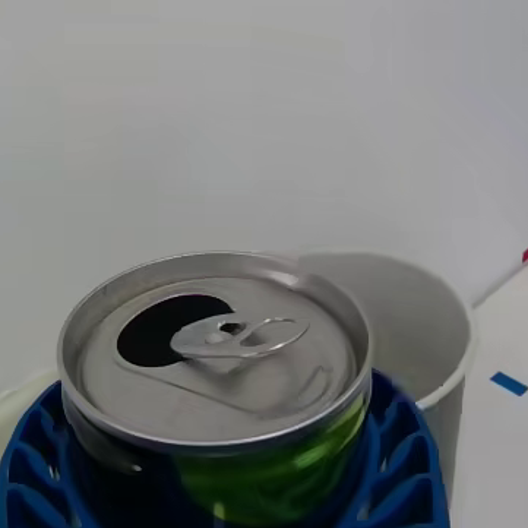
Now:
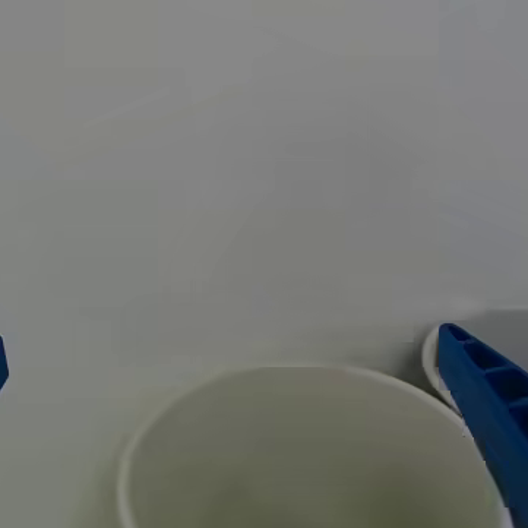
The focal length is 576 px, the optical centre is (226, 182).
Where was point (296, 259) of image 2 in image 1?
[60, 285]
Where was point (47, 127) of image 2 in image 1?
out of view
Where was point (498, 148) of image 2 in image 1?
[242, 124]
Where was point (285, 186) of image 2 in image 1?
[27, 222]
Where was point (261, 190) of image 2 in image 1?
[0, 234]
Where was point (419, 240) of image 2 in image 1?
[185, 229]
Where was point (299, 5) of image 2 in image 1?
out of view
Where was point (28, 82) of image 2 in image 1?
out of view
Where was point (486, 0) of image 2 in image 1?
out of view
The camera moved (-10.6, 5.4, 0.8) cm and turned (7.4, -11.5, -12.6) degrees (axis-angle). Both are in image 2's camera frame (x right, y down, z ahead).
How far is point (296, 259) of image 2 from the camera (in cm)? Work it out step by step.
Same point in image 1: (60, 285)
Lens distortion: small
With the camera's turn undone = (60, 285) rotated by (-7.4, 11.5, 12.6) degrees = (150, 332)
Disparity in x = 150 - 296 = -146 px
Pixels from centre = 150 - 226 = -76 px
Depth = (focal length * move right - pixels from centre * move ahead) / disparity = (576 * (-10.6) - (-76) * 0.8) / (-146) = (-6105.6 - (-60.8)) / (-146) = -6044.8 / (-146) = 41.4 cm
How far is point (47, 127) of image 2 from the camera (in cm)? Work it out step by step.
Same point in image 1: out of view, so can't triangulate
Estimated depth ~ 35.1 cm
